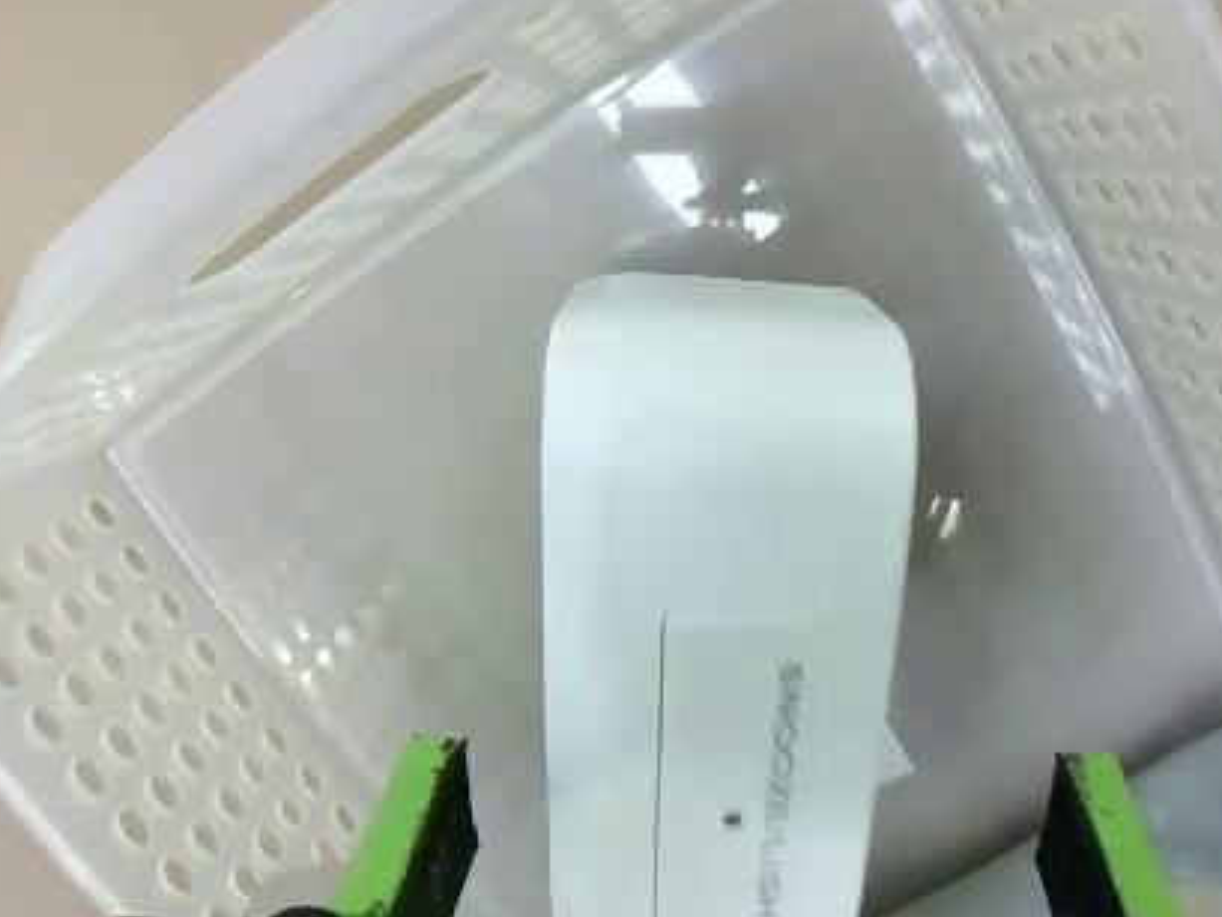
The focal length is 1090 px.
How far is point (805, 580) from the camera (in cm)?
13.6
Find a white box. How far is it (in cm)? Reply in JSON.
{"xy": [724, 569], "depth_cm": 13.5}
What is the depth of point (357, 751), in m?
0.23
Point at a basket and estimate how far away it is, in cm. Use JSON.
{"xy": [123, 688], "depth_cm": 18.8}
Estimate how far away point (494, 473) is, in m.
0.21
